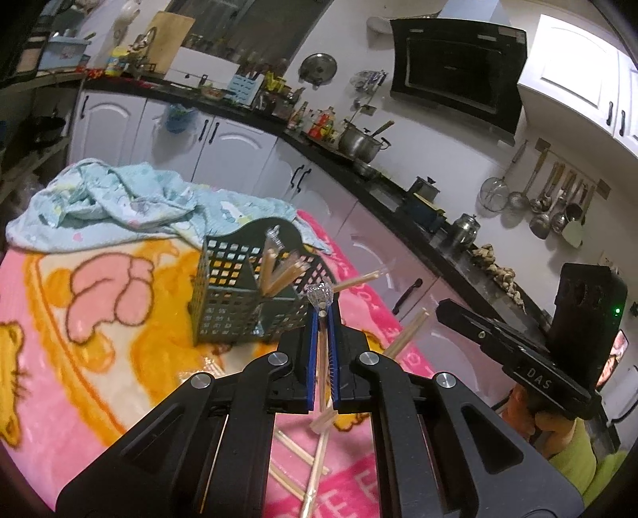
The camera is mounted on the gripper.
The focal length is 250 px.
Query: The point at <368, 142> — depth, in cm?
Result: Around 117.5 centimetres
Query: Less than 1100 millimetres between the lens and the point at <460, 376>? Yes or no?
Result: Yes
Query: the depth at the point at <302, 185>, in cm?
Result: Around 110.9 centimetres
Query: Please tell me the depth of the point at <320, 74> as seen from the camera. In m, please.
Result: Around 1.603 metres
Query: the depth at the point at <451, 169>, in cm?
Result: Around 108.7 centimetres
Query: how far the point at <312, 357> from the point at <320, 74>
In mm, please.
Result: Around 2123 millimetres
